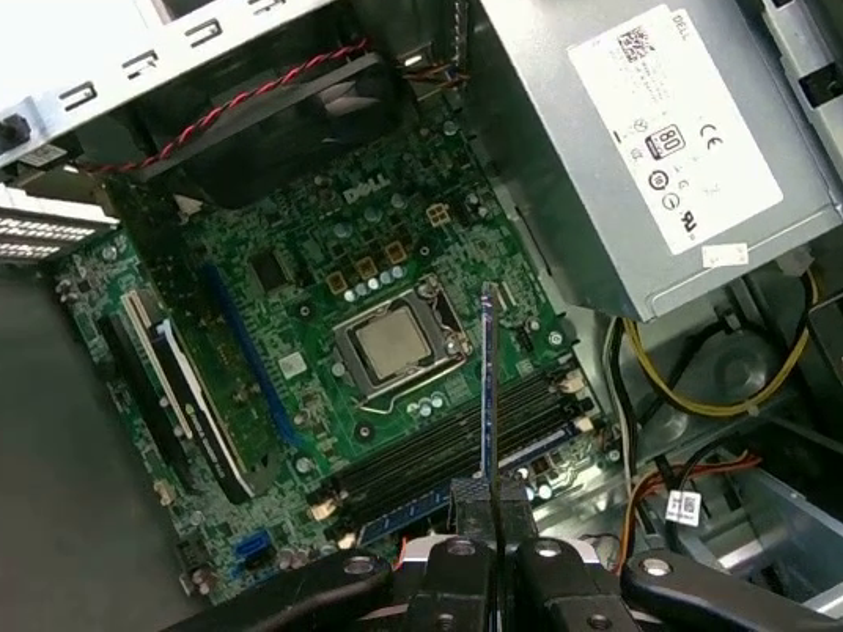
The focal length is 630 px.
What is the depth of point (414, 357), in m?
0.343
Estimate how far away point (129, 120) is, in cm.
20.9
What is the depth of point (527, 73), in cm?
21.0
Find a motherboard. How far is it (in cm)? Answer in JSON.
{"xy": [283, 345], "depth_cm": 34.8}
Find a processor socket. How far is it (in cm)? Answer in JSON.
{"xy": [404, 341], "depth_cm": 34.3}
